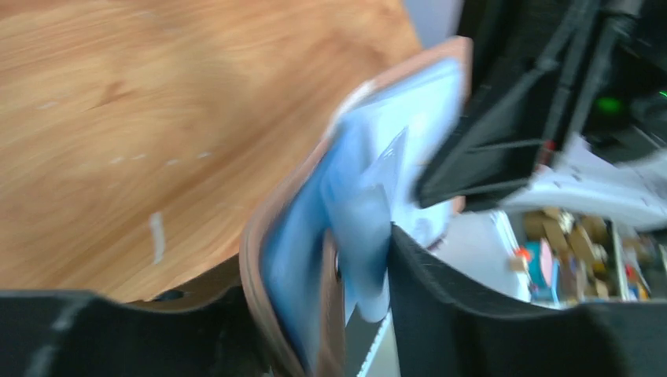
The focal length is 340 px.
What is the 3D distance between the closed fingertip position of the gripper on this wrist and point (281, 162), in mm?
186

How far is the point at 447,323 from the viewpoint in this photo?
66 millimetres

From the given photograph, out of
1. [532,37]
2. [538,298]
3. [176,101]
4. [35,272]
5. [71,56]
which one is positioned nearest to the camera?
[532,37]

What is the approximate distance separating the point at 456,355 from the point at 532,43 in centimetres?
15.2

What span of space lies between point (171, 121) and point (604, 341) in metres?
0.271

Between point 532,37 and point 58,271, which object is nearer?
point 532,37

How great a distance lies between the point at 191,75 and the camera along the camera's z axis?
266mm

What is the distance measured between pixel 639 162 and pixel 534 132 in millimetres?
160

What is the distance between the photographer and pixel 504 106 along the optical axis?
6.28 inches

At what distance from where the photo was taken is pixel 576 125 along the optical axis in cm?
18.4

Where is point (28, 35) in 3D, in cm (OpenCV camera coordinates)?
(-17.9, -9.0, 19.4)

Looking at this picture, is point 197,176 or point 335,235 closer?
point 335,235

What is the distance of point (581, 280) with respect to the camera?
371.8cm

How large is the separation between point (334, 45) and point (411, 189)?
31.3cm

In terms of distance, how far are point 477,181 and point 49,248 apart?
0.775ft

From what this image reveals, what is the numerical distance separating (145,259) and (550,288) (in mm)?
4191

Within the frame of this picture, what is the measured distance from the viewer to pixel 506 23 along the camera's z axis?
0.571 feet

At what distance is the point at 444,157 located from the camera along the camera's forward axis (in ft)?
0.512

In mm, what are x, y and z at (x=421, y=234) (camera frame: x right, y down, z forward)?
(42, 22, 174)

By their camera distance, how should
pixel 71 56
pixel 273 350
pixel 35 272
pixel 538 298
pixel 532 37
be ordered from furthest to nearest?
pixel 538 298
pixel 71 56
pixel 35 272
pixel 532 37
pixel 273 350

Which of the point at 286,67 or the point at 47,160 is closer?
the point at 47,160

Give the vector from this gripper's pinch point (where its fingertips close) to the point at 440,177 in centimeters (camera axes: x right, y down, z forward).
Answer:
(4.8, -2.4, 0.7)

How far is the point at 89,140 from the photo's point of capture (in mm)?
208

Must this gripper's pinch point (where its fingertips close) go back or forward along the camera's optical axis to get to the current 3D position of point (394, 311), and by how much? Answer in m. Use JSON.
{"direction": "back", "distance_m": 0.027}

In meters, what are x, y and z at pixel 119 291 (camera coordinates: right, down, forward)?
(-0.136, 0.062, 0.207)

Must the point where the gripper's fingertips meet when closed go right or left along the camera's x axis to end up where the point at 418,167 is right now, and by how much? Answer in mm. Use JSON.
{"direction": "right", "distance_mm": 37}

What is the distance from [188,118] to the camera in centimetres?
25.8
